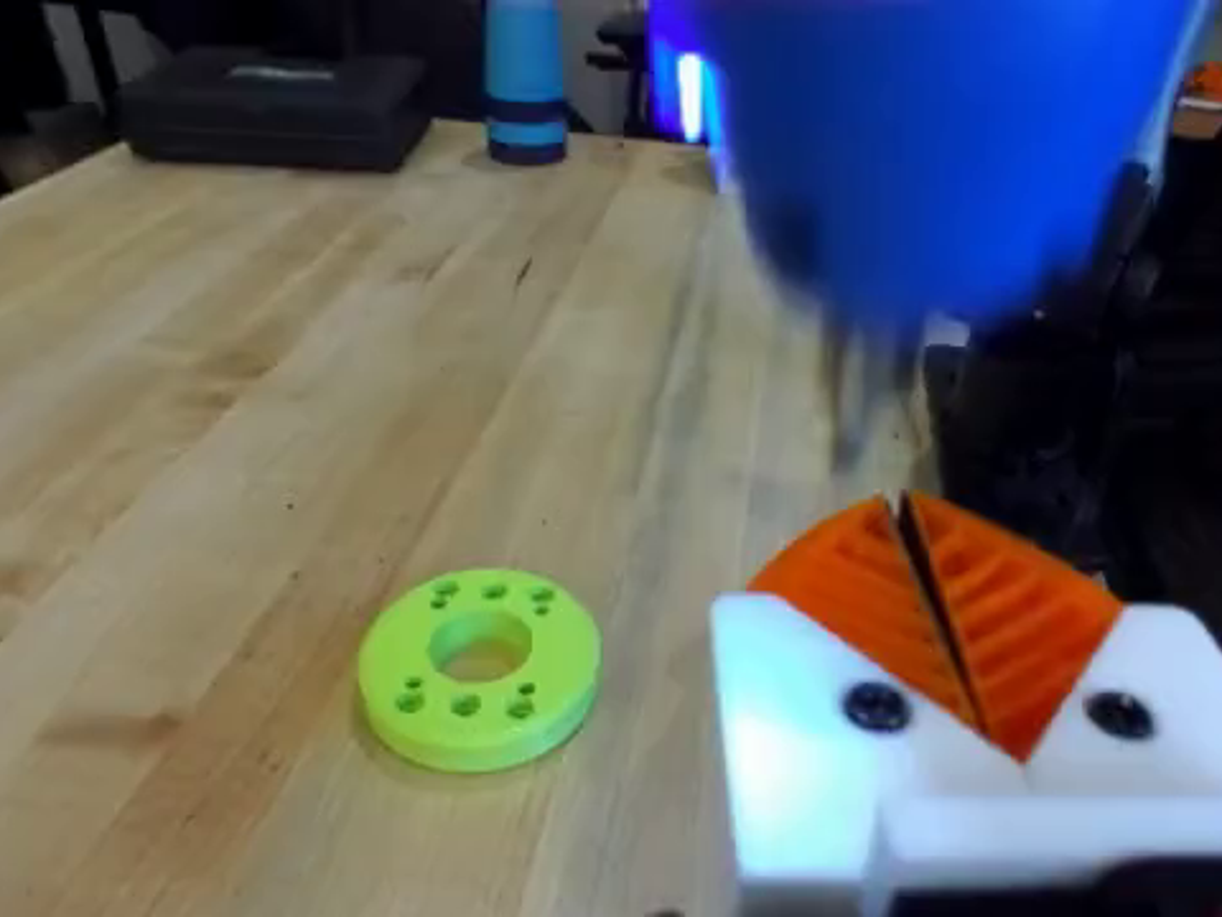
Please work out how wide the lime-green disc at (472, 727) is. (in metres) 0.086 metres
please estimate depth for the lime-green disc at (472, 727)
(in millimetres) 315 millimetres
